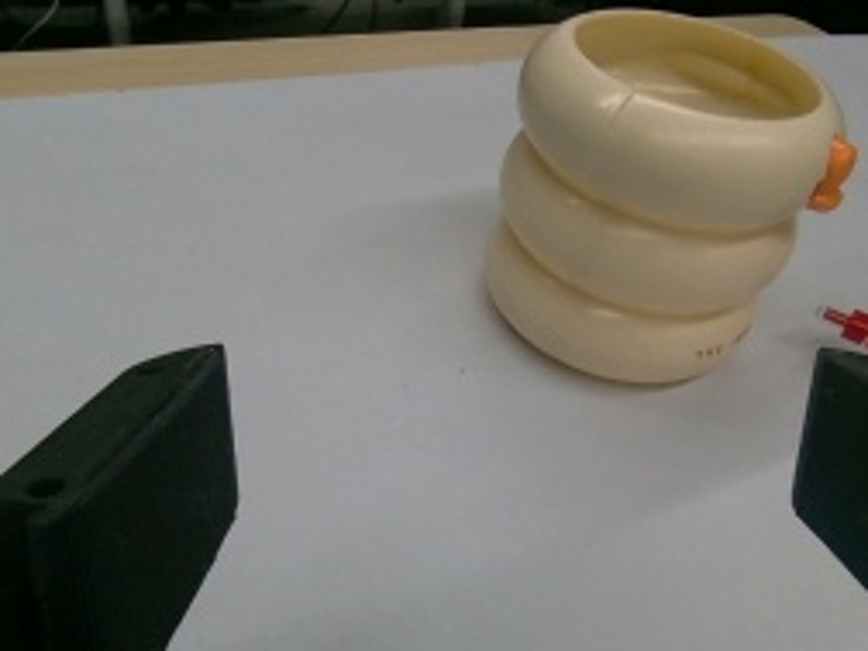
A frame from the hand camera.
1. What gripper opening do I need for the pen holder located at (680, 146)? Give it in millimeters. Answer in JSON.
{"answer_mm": 95}
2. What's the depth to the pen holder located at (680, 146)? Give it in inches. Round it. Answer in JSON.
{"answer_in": 8}
